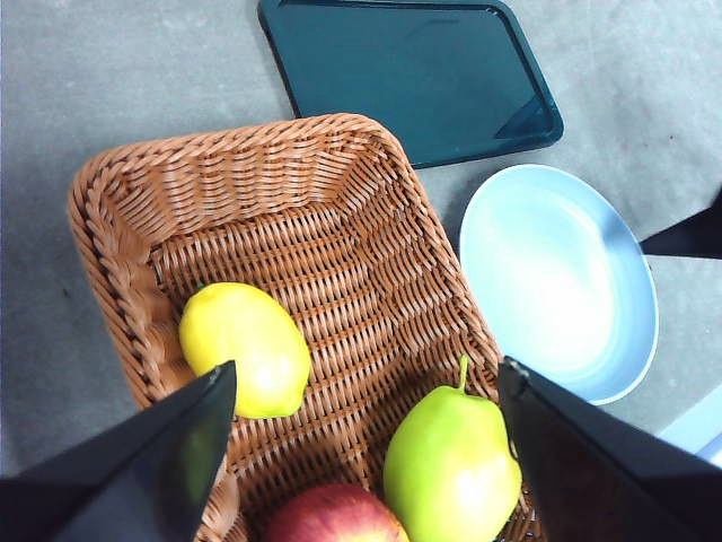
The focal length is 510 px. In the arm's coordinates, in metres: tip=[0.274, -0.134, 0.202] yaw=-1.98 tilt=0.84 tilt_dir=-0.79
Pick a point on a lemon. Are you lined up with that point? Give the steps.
Lemon: at (245, 349)
Where the gripper would land, going straight down: (244, 441)
Error right in the image: about -0.013 m
Error up in the image: about 0.038 m
Image right, in the arm's axes = (cos(yaw), sin(yaw)) = (cos(-1.98), sin(-1.98)) = (-0.398, -0.917)
Image up, in the arm's axes = (-sin(yaw), cos(yaw)) = (0.917, -0.398)
Move = error right * image right + error up * image up = -0.013 * (-0.398, -0.917) + 0.038 * (0.917, -0.398) = (0.040, -0.003) m
Target = tip + move = (0.274, -0.134) + (0.040, -0.003) = (0.314, -0.137) m
Length of the move = sqrt(0.040^2 + (-0.003)^2) = 0.040 m
Lined up (within 0.02 m)? 0.040 >= 0.02, so no
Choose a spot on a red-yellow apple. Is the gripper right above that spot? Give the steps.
Red-yellow apple: at (333, 521)
Where the gripper would land, going straight down: (244, 441)
Error right in the image: about 0.033 m
Error up in the image: about -0.038 m
Image right, in the arm's axes = (cos(yaw), sin(yaw)) = (cos(-1.98), sin(-1.98)) = (-0.398, -0.917)
Image up, in the arm's axes = (-sin(yaw), cos(yaw)) = (0.917, -0.398)
Move = error right * image right + error up * image up = 0.033 * (-0.398, -0.917) + (-0.038) * (0.917, -0.398) = (-0.048, -0.015) m
Target = tip + move = (0.274, -0.134) + (-0.048, -0.015) = (0.226, -0.149) m
Length of the move = sqrt((-0.048)^2 + (-0.015)^2) = 0.050 m
Lined up (within 0.02 m)? 0.050 >= 0.02, so no
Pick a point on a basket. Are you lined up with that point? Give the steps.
Basket: at (103, 226)
Where the gripper would land, going straight down: (244, 441)
Error right in the image: about -0.086 m
Error up in the image: about 0.091 m
Image right, in the arm's axes = (cos(yaw), sin(yaw)) = (cos(-1.98), sin(-1.98)) = (-0.398, -0.917)
Image up, in the arm's axes = (-sin(yaw), cos(yaw)) = (0.917, -0.398)
Move = error right * image right + error up * image up = -0.086 * (-0.398, -0.917) + 0.091 * (0.917, -0.398) = (0.118, 0.043) m
Target = tip + move = (0.274, -0.134) + (0.118, 0.043) = (0.392, -0.091) m
Length of the move = sqrt(0.118^2 + 0.043^2) = 0.126 m
Lined up (within 0.02 m)? 0.126 >= 0.02, so no
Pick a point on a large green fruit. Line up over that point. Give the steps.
Large green fruit: at (451, 468)
Where the gripper would land, going straight down: (244, 441)
Error right in the image: about 0.096 m
Error up in the image: about -0.015 m
Image right, in the arm's axes = (cos(yaw), sin(yaw)) = (cos(-1.98), sin(-1.98)) = (-0.398, -0.917)
Image up, in the arm's axes = (-sin(yaw), cos(yaw)) = (0.917, -0.398)
Move = error right * image right + error up * image up = 0.096 * (-0.398, -0.917) + (-0.015) * (0.917, -0.398) = (-0.052, -0.082) m
Target = tip + move = (0.274, -0.134) + (-0.052, -0.082) = (0.222, -0.216) m
Length of the move = sqrt((-0.052)^2 + (-0.082)^2) = 0.097 m
Lined up already (within 0.02 m)? 0.097 >= 0.02, so no
